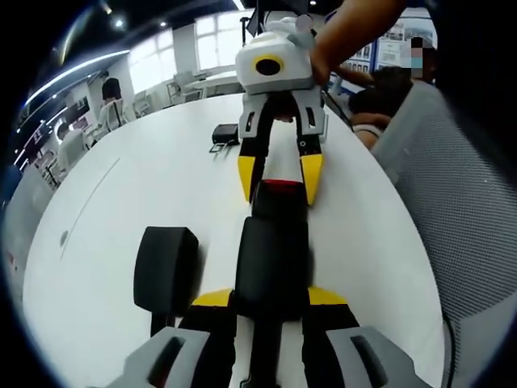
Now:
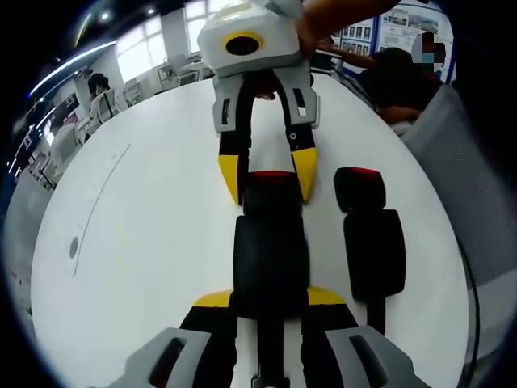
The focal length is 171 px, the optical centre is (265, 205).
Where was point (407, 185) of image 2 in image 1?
[358, 197]
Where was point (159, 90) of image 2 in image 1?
[167, 105]
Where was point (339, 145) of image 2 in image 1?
[283, 160]
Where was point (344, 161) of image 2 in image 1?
[280, 174]
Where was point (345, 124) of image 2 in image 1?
hidden
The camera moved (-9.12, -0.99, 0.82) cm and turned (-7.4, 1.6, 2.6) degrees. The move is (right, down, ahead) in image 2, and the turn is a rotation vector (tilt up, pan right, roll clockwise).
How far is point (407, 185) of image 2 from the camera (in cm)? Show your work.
In image 1: (358, 197)
Lens distortion: too large to triangulate
Depth by eye ≈ 17.5 cm
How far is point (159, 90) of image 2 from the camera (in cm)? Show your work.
In image 1: (167, 105)
Lens distortion: too large to triangulate
Depth by eye ≈ 258.9 cm
